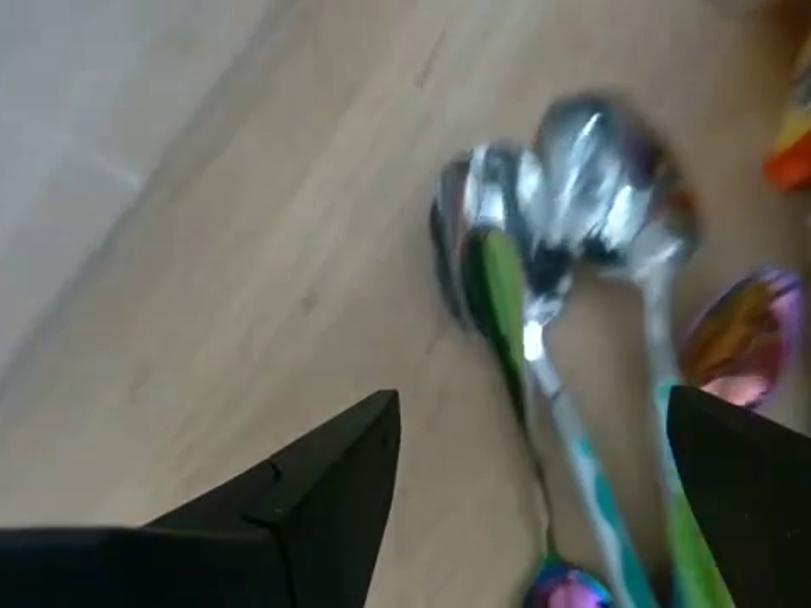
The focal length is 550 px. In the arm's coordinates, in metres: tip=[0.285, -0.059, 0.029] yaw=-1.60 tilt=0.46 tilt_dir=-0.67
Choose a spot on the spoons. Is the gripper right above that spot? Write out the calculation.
Spoons: at (585, 237)
Spot straight below the gripper: (475, 382)
Gap right in the image: about 0.027 m
Gap up in the image: about 0.039 m
Image right, in the arm's axes = (cos(yaw), sin(yaw)) = (cos(-1.60), sin(-1.60)) = (-0.029, -1.000)
Image up, in the arm's axes = (-sin(yaw), cos(yaw)) = (1.000, -0.029)
Move = gap right * image right + gap up * image up = 0.027 * (-0.029, -1.000) + 0.039 * (1.000, -0.029) = (0.038, -0.028) m
Goal = tip + move = (0.285, -0.059) + (0.038, -0.028) = (0.323, -0.087) m
Length of the move = sqrt(0.038^2 + (-0.028)^2) = 0.047 m
Lined up (within 0.02 m)? 0.047 >= 0.02, so no
